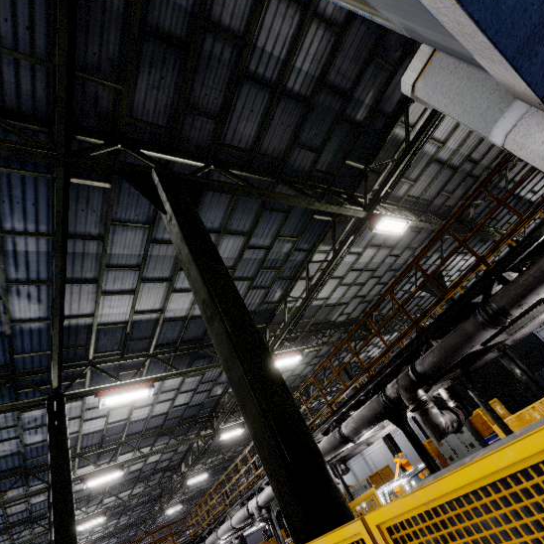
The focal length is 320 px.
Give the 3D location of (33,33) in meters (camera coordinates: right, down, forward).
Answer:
(-3.45, -3.45, 4.96)

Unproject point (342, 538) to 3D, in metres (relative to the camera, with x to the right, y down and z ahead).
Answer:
(0.44, 1.64, 1.85)

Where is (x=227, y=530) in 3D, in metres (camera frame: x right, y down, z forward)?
(-1.94, 11.48, 13.59)

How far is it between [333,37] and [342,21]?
12.3 inches

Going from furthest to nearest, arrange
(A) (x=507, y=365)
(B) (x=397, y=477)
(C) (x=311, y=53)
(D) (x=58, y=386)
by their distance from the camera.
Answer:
(A) (x=507, y=365) → (B) (x=397, y=477) → (D) (x=58, y=386) → (C) (x=311, y=53)

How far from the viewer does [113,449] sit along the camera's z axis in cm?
1631

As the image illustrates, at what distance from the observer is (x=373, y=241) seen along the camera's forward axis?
43.0 ft

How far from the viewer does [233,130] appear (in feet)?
23.8

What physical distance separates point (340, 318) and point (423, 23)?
1567 cm

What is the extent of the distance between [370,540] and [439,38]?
11.6ft

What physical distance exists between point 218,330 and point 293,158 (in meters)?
6.04

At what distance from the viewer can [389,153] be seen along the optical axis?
9.85 meters

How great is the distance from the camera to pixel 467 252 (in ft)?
60.7

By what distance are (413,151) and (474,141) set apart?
464 cm

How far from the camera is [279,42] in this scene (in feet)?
21.0

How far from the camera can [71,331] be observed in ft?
30.6

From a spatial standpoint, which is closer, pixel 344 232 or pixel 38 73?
pixel 38 73

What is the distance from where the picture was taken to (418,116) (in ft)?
30.5

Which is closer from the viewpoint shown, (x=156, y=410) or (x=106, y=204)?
(x=106, y=204)

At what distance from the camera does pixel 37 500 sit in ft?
54.7

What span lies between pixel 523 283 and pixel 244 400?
196 inches

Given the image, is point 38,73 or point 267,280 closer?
point 38,73

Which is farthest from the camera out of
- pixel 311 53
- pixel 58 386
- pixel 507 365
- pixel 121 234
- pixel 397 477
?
pixel 507 365
